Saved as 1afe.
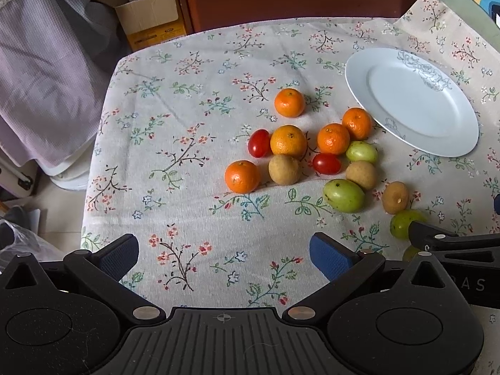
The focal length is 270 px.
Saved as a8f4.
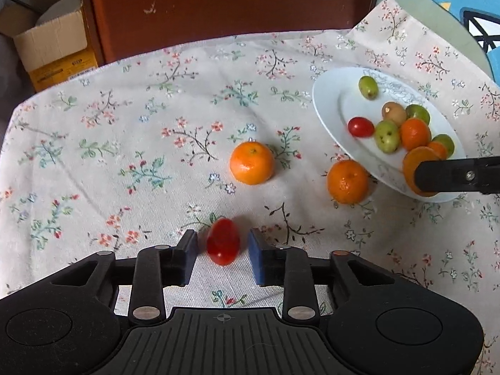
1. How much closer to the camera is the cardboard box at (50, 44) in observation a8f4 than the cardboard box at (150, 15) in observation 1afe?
13.6 centimeters
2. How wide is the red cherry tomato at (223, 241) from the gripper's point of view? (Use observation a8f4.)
2.2 centimeters
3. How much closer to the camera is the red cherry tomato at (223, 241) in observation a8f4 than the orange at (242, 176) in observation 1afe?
6.3 centimeters
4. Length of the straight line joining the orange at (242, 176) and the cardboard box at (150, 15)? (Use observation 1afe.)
43.0 centimeters
